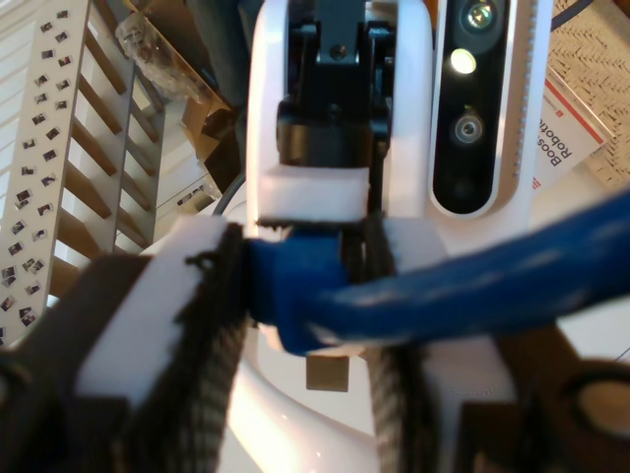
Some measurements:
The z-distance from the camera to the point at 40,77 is eight feet.
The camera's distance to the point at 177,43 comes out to eight feet.
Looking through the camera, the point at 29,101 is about eight feet away.
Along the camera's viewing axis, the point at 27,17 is nine feet out.
